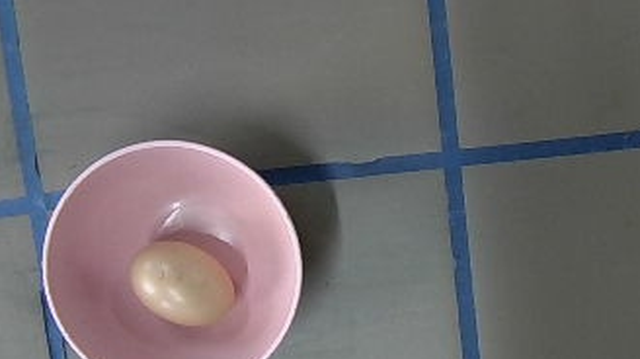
Q1. Would moving the egg left or right bring it to the horizontal centre of the image?
A1. Right.

Q2. Is the egg too wide relative to a 8 cm gripper opening? Yes or no?
A2. No.

